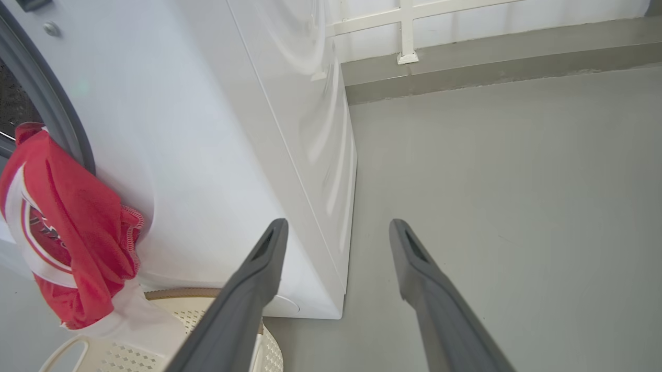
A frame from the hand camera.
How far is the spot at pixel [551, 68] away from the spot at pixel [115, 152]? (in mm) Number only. 1026
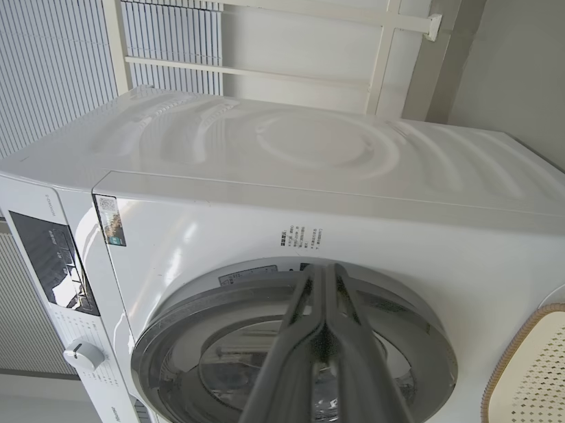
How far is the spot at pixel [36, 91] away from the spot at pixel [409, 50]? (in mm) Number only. 1253
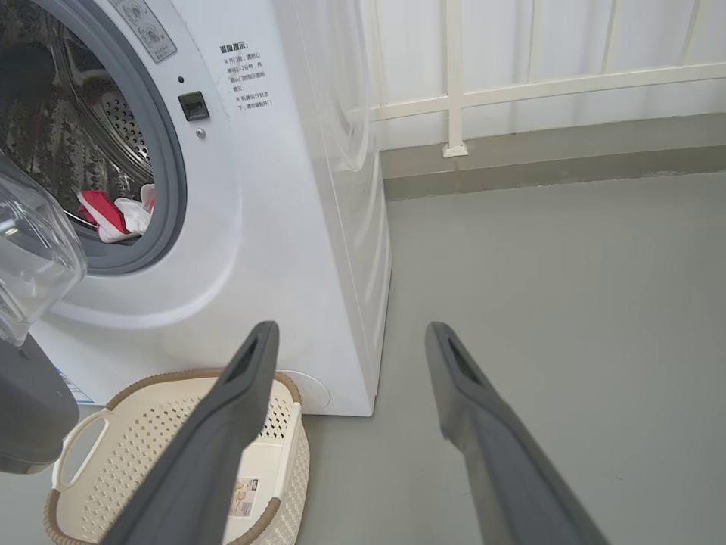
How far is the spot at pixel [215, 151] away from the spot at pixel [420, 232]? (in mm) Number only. 669
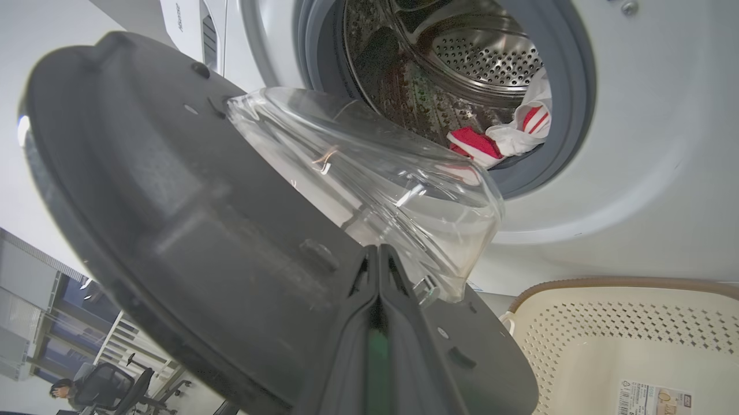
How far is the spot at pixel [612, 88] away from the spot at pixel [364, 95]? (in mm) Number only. 325
